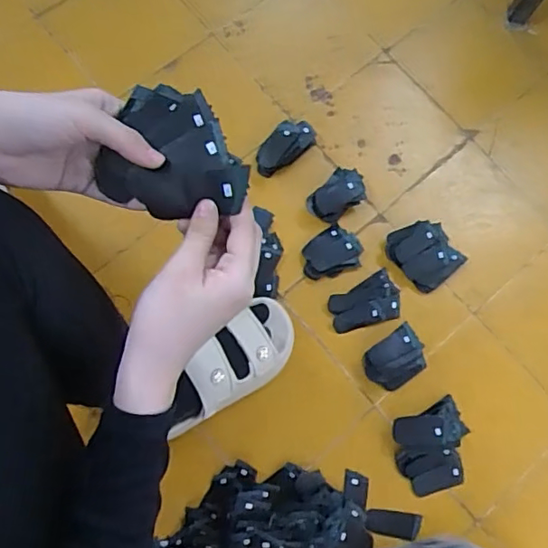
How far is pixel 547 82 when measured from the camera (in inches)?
34.94

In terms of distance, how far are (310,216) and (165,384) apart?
486 millimetres

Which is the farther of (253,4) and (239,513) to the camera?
(253,4)

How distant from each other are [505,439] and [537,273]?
9.72 inches

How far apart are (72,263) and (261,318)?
1.134ft

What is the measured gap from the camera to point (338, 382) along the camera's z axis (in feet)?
2.518

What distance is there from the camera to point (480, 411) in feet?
2.496

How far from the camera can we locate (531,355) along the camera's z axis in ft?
2.591

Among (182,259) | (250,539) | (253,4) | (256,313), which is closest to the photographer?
(182,259)

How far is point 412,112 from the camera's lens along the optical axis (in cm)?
85.4

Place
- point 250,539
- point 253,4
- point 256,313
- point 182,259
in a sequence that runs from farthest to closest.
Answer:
point 253,4 → point 256,313 → point 250,539 → point 182,259

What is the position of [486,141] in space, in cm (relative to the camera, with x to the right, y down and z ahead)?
(32.5, -20.3, 84.7)

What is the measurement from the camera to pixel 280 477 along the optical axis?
0.718m

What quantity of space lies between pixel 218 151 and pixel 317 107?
1.677 ft

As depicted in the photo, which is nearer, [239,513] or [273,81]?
[239,513]

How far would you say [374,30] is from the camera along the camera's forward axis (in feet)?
2.831

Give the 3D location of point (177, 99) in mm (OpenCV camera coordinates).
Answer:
(-66, -120, 381)

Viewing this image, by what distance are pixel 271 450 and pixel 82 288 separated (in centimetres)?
40.1

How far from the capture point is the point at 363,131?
2.771 ft

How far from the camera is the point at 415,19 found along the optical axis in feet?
2.934

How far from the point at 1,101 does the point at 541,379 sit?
2.449 ft

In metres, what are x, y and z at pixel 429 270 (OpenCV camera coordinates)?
(0.222, -0.005, 0.793)
